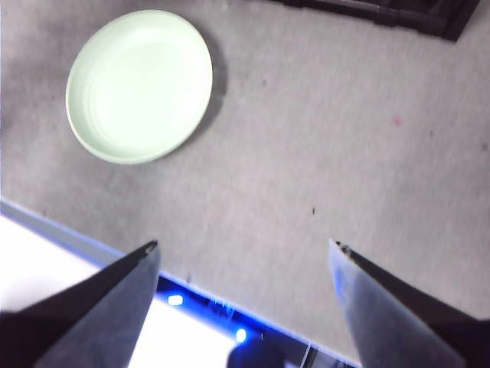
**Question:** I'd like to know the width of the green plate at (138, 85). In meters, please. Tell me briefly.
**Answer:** Best guess: 0.202 m.

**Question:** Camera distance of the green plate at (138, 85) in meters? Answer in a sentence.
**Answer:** It's about 0.458 m away.

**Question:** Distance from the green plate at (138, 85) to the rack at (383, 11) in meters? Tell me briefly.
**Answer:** Just about 0.310 m.

